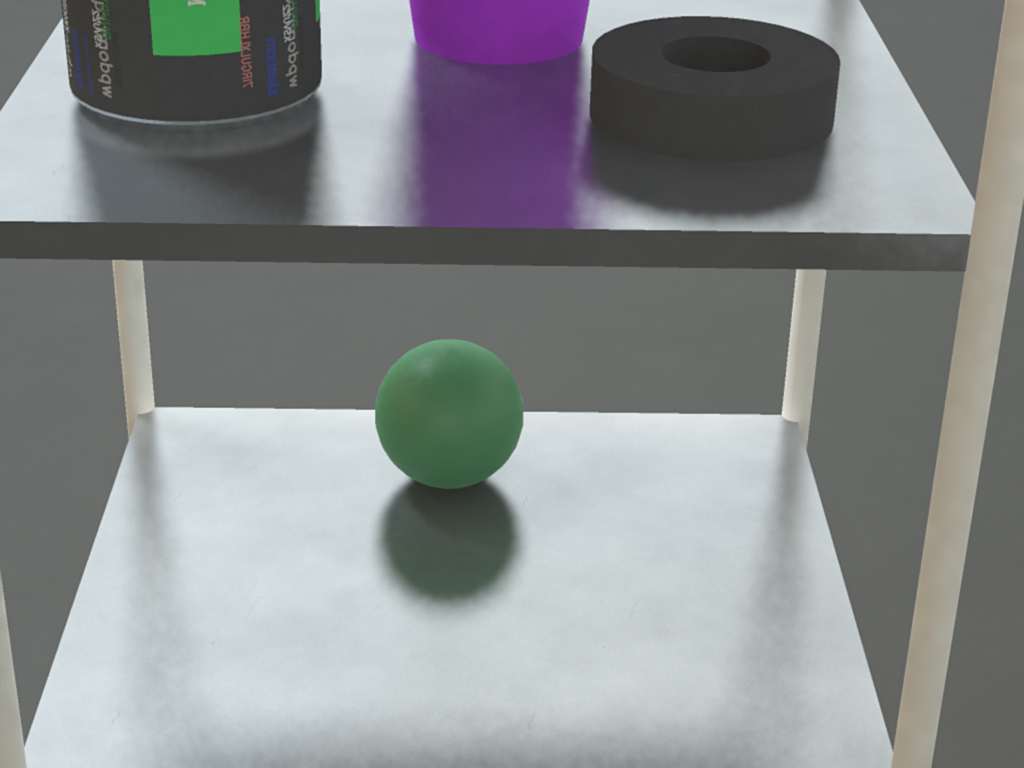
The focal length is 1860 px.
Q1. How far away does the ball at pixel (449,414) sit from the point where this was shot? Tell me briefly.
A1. Around 681 millimetres.

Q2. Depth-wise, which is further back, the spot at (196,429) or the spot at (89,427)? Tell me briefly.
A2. The spot at (89,427).

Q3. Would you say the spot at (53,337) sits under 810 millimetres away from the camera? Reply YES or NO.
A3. NO.

